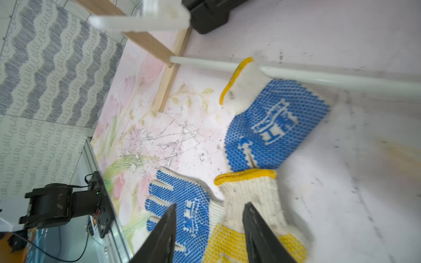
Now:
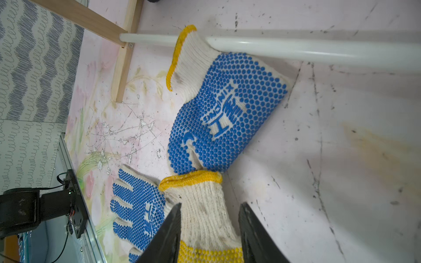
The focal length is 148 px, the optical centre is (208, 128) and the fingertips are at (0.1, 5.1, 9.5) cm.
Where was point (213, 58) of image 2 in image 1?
[266, 82]
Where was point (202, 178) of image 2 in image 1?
[259, 173]
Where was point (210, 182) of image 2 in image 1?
[266, 177]
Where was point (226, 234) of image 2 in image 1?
[278, 222]
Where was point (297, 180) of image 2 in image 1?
[338, 178]
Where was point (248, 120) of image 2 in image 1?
[299, 130]
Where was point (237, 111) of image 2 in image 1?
[289, 122]
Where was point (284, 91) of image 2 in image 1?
[327, 110]
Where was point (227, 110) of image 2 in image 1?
[279, 122]
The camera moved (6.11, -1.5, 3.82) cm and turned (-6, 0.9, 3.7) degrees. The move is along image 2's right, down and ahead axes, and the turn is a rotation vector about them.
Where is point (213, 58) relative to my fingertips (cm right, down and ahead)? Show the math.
Same point in image 1: (266, 82)
Lens distortion: small
Without the rotation = (266, 82) rotated by (6, -0.9, -3.7) degrees = (262, 61)
Shift in x = 262 - 213 = 49 px
Pixels from centre = 262 - 208 = 54 px
Depth = (focal length * move right - pixels from centre * move ahead) / shift = (148 * 6.11 - 54 * 3.82) / 49 = (904.28 - 206.28) / 49 = 698 / 49 = 14.2 cm
Right of the camera ≈ 0.4 cm
Down from the camera ≈ -6.3 cm
Offset = (right, down, depth) - fingertips = (0.4, -6.3, 14.2) - (0.1, 5.1, 9.5) = (0.3, -11.4, 4.7) cm
Would closing now pinch that exact spot? no
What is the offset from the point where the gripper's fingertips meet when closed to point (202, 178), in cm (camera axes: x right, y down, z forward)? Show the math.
Same point in image 1: (259, 173)
Lens distortion: small
Without the rotation = (259, 173) rotated by (6, -0.9, -3.7) degrees = (257, 153)
Shift in x = 257 - 202 = 55 px
Pixels from centre = 257 - 208 = 49 px
Depth = (focal length * move right - pixels from centre * move ahead) / shift = (148 * 6.11 - 49 * 3.82) / 55 = (904.28 - 187.18) / 55 = 717.1 / 55 = 13.0 cm
Right of the camera ≈ -0.5 cm
Down from the camera ≈ 4.1 cm
Offset = (right, down, depth) - fingertips = (-0.5, 4.1, 13.0) - (0.1, 5.1, 9.5) = (-0.6, -1.0, 3.5) cm
Would closing now pinch that exact spot? no
